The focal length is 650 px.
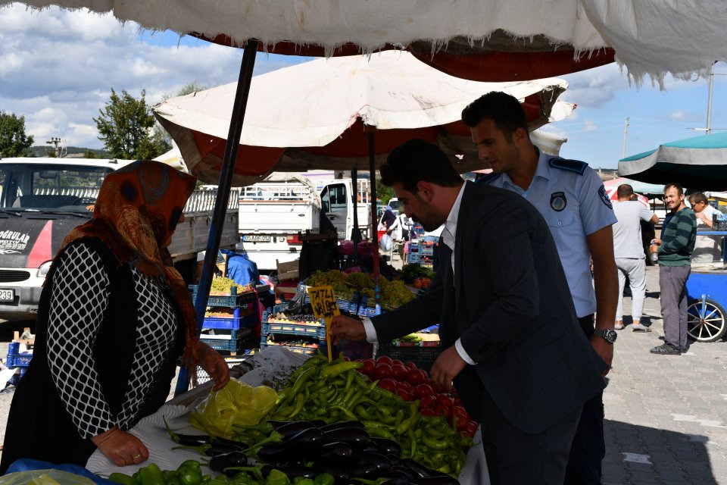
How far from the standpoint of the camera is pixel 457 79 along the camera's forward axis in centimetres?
563

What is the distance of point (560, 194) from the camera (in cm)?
313

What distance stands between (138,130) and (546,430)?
1228 inches

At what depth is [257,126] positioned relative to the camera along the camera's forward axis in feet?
16.0

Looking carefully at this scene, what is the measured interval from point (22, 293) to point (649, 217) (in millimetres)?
10566

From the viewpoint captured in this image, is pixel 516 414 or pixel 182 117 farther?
pixel 182 117

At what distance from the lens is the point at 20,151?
3925 cm

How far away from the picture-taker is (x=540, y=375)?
232cm

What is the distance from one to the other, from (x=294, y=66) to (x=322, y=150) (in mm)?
1834

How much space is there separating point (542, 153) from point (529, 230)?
105 cm

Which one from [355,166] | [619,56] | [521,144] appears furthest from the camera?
[355,166]

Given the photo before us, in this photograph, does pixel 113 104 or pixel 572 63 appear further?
pixel 113 104

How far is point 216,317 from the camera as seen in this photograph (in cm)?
721

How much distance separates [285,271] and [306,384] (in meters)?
6.80

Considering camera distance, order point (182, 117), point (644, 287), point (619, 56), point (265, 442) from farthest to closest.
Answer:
1. point (644, 287)
2. point (182, 117)
3. point (265, 442)
4. point (619, 56)

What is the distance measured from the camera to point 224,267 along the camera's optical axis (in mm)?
9852

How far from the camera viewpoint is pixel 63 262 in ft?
7.72

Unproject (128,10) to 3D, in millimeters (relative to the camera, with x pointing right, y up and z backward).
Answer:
(-819, 808, -2256)

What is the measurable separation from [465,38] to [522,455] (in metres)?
1.72

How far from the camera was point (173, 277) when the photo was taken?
2.74 meters

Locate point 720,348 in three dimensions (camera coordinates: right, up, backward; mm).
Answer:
(5327, -1576, -9664)

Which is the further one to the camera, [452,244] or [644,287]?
[644,287]

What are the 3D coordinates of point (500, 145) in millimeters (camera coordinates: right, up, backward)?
(653, 465, -3094)
